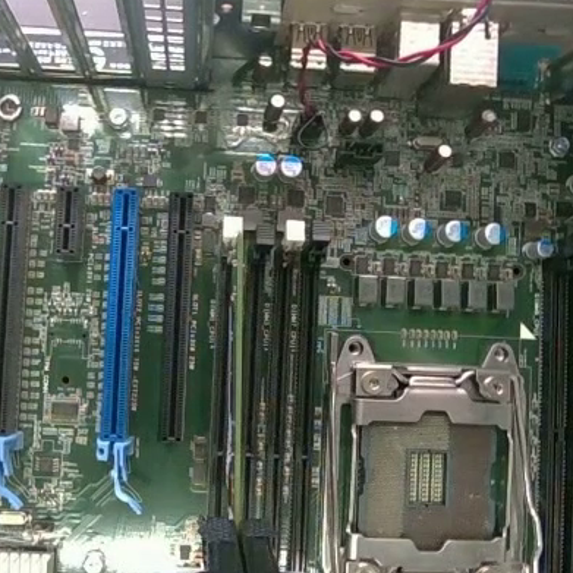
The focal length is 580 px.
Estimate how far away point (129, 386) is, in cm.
20.9
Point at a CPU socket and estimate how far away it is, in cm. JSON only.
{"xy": [435, 516], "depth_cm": 21.2}
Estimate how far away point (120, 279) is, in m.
0.208
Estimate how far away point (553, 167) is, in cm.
22.3
